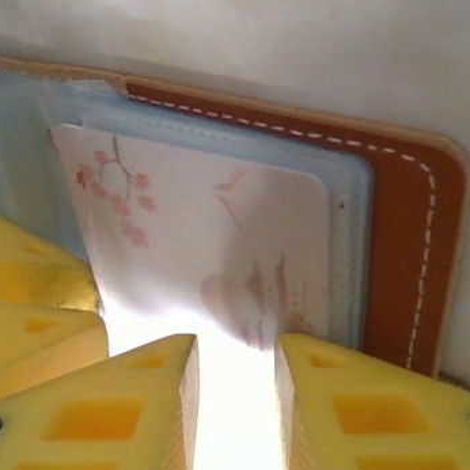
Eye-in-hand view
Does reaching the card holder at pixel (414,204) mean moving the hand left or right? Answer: Right!
